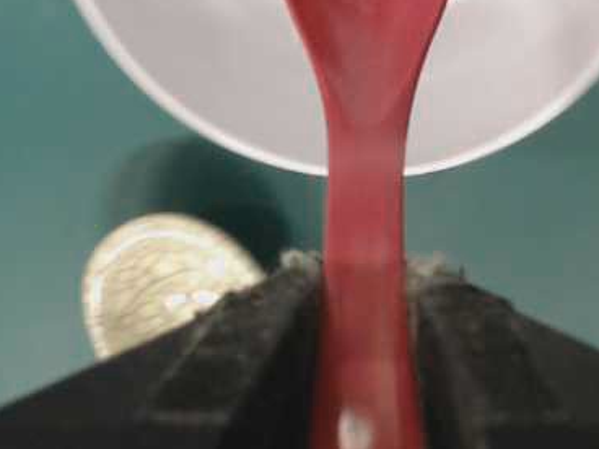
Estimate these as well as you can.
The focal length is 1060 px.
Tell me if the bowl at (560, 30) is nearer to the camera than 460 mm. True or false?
true
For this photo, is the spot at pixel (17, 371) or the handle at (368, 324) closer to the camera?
the handle at (368, 324)
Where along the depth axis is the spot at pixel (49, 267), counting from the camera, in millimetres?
about 369 mm
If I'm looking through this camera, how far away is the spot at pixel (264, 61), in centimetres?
about 28.5 cm
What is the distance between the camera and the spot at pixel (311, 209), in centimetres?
about 34.1 cm
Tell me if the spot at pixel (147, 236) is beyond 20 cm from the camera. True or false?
true
